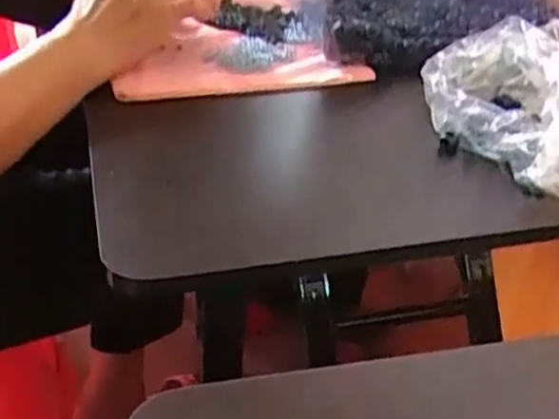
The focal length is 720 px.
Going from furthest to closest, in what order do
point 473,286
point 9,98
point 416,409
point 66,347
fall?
1. point 66,347
2. point 473,286
3. point 9,98
4. point 416,409

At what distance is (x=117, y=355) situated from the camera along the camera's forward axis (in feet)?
3.446

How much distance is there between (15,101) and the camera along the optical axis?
0.535m

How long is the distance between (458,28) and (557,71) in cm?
18.4

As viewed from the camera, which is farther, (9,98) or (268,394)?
(9,98)

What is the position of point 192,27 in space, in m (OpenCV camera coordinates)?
(-0.087, -0.183, 0.721)

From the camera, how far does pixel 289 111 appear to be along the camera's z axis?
65.8cm

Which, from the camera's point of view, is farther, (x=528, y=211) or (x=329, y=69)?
(x=329, y=69)

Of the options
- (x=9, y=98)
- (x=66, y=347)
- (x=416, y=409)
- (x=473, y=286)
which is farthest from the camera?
(x=66, y=347)

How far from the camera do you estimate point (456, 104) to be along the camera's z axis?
567 millimetres

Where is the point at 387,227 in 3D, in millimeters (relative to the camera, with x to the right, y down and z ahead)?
(97, 16, 650)

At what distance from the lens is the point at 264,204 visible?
0.643 metres

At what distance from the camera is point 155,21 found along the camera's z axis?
2.242 ft

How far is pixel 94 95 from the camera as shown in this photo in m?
0.604

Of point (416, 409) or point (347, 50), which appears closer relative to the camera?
point (416, 409)

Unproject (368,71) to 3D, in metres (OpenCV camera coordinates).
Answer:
(0.085, -0.132, 0.686)

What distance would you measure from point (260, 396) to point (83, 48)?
0.413 m

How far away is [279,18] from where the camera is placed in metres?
0.786

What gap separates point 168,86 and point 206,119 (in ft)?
0.150

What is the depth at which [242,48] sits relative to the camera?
0.705 metres

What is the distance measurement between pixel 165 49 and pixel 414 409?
0.468m

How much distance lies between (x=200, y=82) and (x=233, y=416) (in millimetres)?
360

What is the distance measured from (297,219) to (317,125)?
0.089 meters
